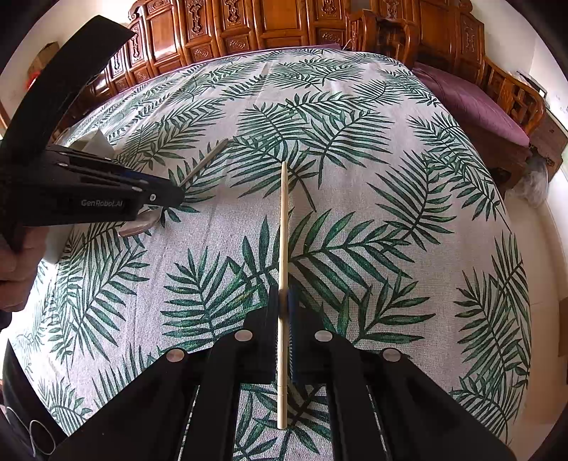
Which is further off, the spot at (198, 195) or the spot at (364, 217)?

The spot at (198, 195).

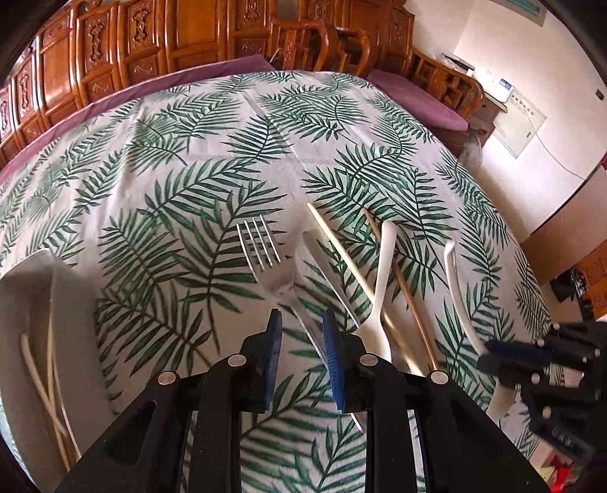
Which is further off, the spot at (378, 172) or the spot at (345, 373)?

The spot at (378, 172).

